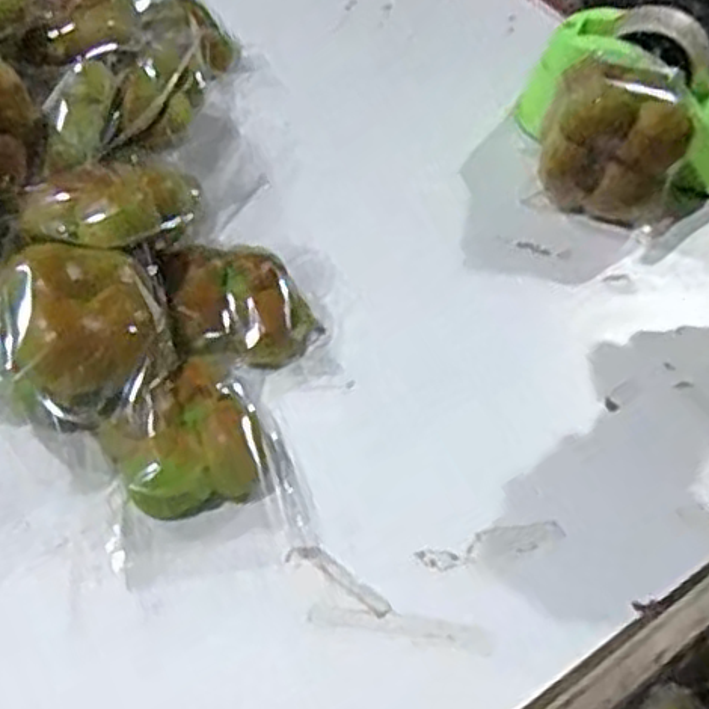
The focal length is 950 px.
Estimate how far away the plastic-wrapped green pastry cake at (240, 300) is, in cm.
70.5
